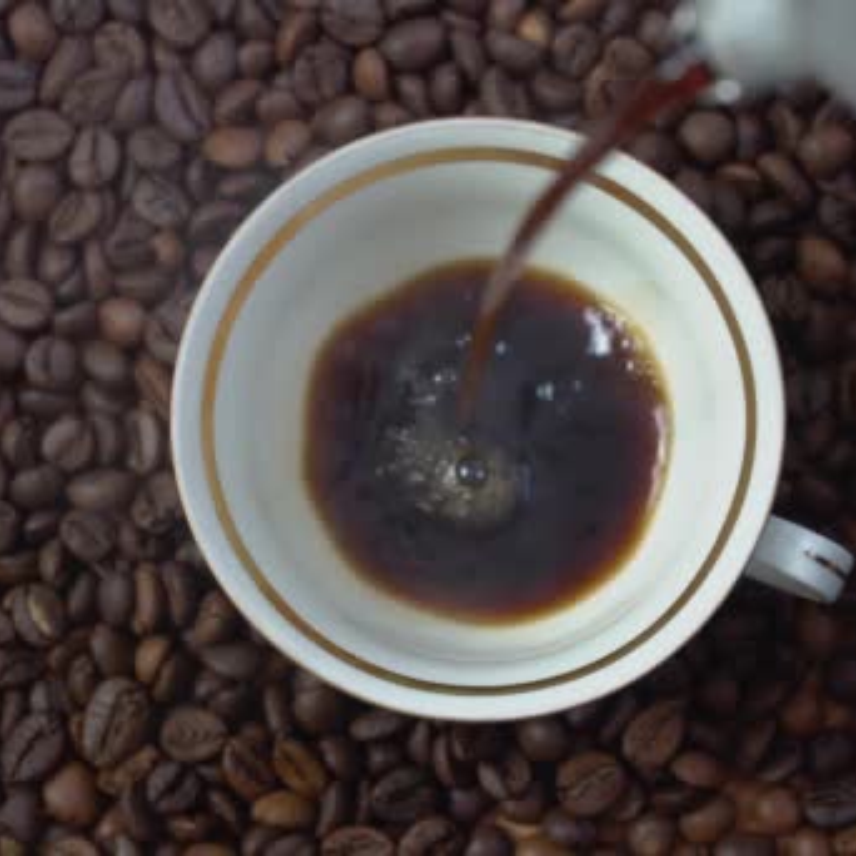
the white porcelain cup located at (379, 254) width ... 9 centimetres.
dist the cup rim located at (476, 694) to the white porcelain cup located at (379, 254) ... 7 centimetres.
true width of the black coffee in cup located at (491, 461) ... 5 centimetres.
